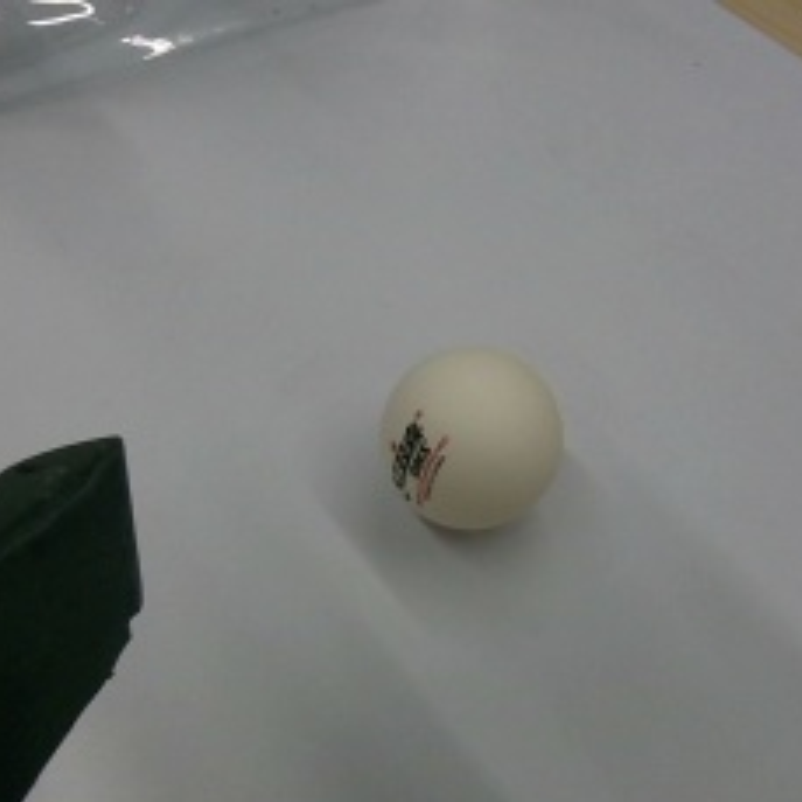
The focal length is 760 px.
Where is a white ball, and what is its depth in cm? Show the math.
Location: (471, 429)
Opposite edges: (383, 437), (562, 437)
Size in the image = 562 - 383 = 179 px
True size: about 3.7 cm
Distance = focal length * true size / size in the image = 760 * 3.7 / 179 = 15.7 cm
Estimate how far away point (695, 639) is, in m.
0.170
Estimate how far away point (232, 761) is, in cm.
14.3
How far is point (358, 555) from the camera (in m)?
0.170
